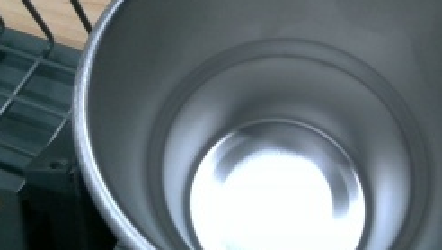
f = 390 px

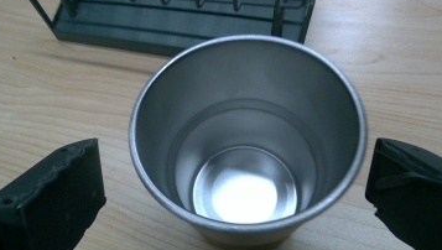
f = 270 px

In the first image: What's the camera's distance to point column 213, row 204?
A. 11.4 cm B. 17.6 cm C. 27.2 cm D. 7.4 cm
A
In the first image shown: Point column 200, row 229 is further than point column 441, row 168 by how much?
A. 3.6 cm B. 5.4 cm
A
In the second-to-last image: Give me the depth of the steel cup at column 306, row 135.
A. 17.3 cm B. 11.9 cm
B
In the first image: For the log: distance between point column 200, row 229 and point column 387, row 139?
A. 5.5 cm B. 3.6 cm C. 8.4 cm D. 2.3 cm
A
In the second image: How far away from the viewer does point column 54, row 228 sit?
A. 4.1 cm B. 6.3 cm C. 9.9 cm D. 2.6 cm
B
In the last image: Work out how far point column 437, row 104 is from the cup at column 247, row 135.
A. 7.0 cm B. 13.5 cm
B
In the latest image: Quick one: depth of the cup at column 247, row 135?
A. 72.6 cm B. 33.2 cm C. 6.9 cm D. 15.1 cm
D
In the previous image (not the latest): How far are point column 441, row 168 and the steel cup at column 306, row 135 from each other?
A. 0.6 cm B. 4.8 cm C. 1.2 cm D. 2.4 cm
B
